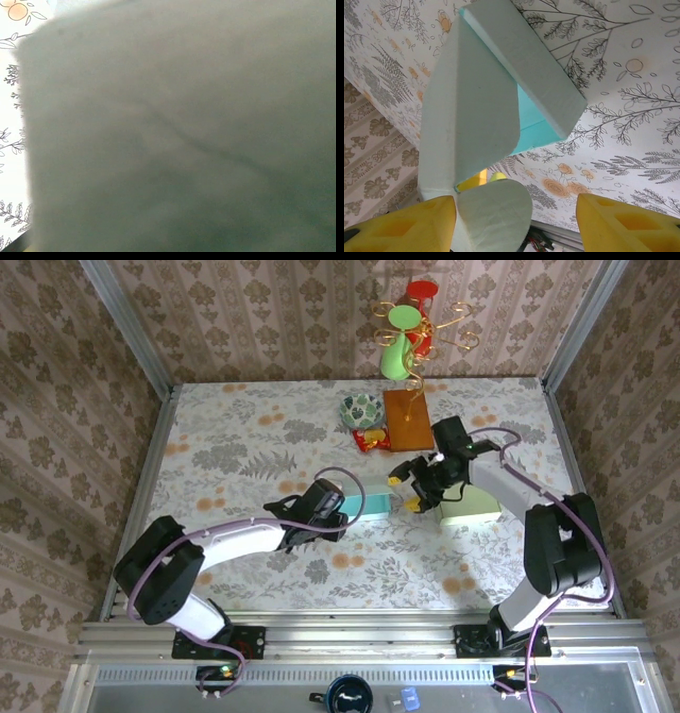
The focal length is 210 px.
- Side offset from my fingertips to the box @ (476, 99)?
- 2.1 centimeters to the left
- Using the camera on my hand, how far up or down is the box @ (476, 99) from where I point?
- 3.7 centimeters up
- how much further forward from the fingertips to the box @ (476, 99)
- about 3.8 centimeters
